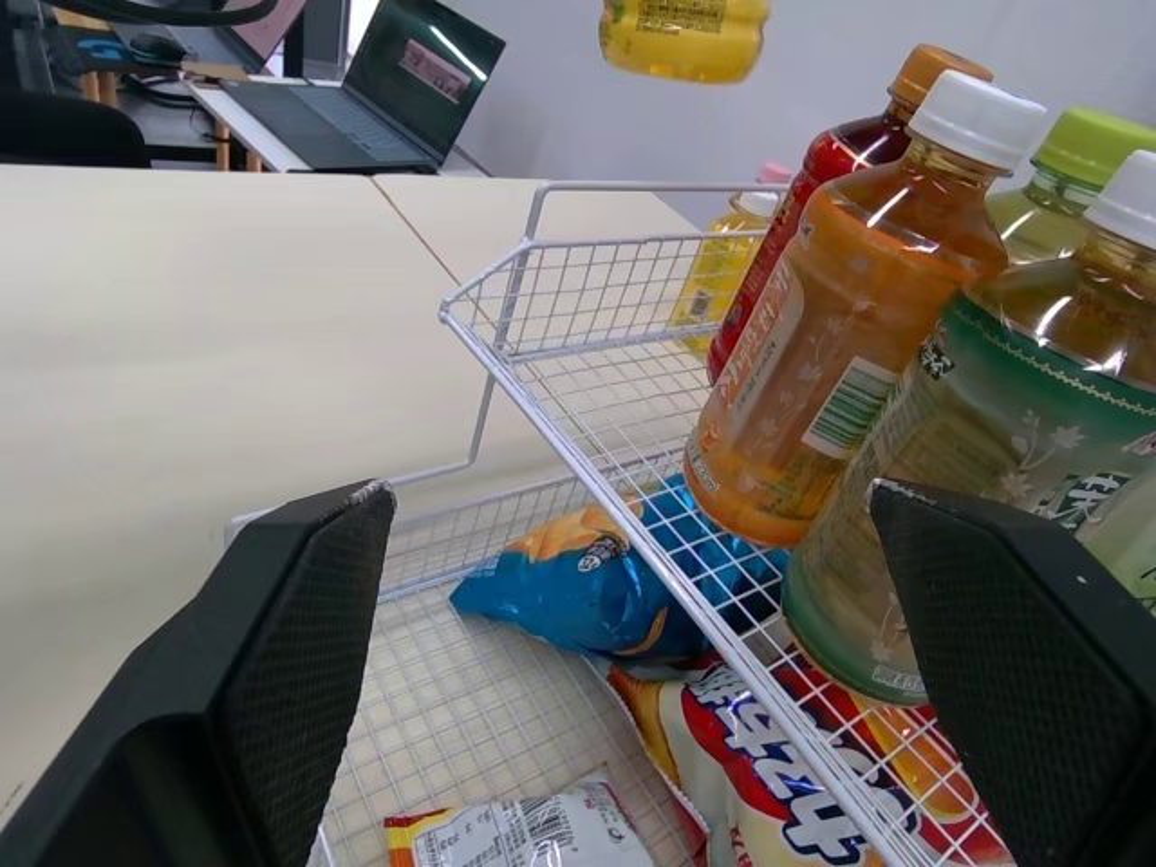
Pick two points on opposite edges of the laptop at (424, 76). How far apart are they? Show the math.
True span ≈ 36.0 cm
Edge pixels: (292, 147), (498, 38)
Apparent span = √((498 − 292)² + (147 − 38)²) = 233 px
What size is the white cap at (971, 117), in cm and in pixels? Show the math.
True span ≈ 2.9 cm
Edge pixels: (925, 98), (1034, 143)
Apparent span = √((1034 − 925)² + (143 − 98)²) = 118 px
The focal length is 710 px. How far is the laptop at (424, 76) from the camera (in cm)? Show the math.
Depth = focal length × true span ÷ apparent span = 710 × 36.0 ÷ 233 = 109.7 cm
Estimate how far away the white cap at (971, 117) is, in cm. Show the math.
Depth = focal length × true span ÷ apparent span = 710 × 2.9 ÷ 118 = 17.4 cm
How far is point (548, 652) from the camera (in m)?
0.352
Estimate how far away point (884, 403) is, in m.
0.196
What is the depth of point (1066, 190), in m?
0.208
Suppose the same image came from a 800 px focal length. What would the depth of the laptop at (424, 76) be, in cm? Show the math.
Depth = focal length × true span ÷ apparent span = 800 × 36.0 ÷ 233 = 123.6 cm
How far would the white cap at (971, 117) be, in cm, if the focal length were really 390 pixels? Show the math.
Depth = focal length × true span ÷ apparent span = 390 × 2.9 ÷ 118 = 9.6 cm
